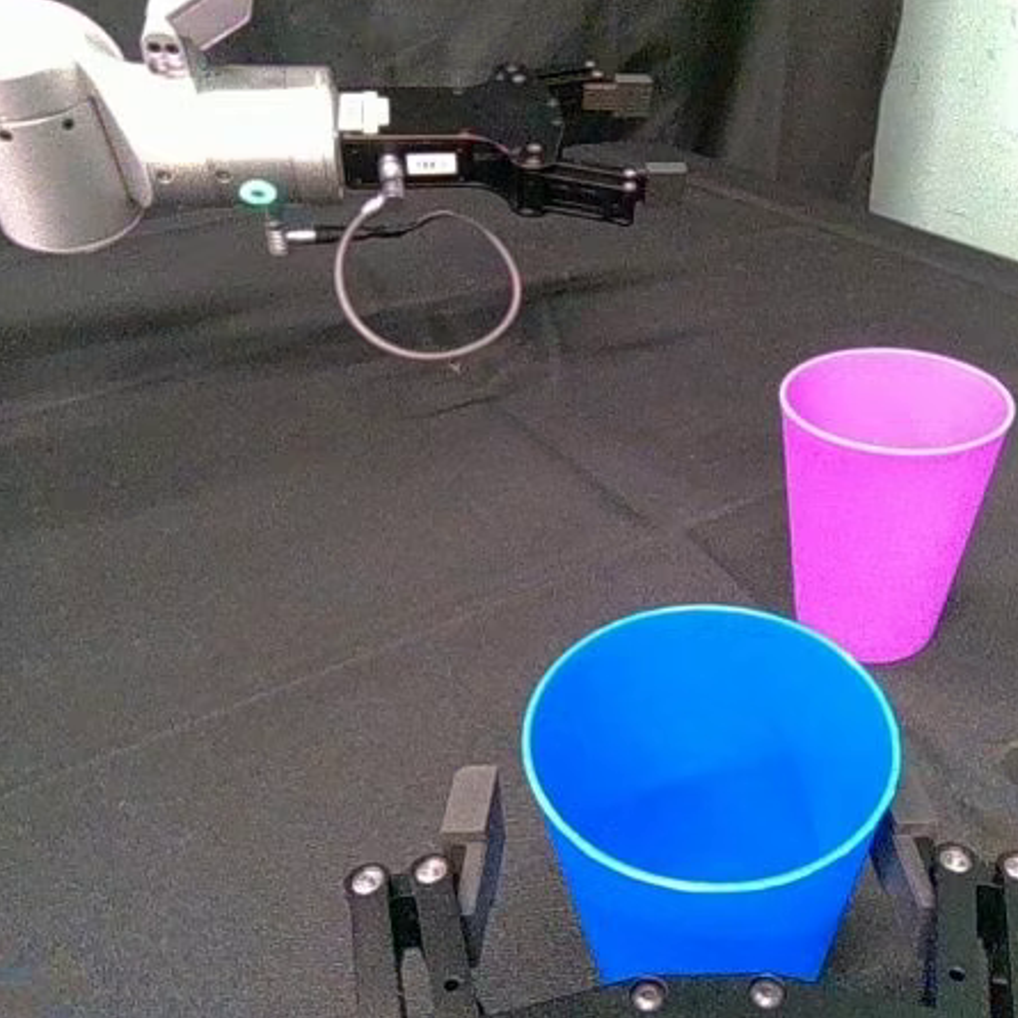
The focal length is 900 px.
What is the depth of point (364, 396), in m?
0.448
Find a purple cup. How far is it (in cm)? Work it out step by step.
Location: (884, 550)
Endpoints: (786, 464), (968, 532)
Size in the image = √((968 − 786)² + (532 − 464)²) = 194 px
Physical size ≈ 5.3 cm
Depth = focal length × physical size / size in the image = 900 × 5.3 / 194 = 24.6 cm
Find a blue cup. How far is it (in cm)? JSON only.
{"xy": [712, 753], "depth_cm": 19.0}
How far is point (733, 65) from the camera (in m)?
0.890
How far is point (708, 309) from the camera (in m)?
0.522
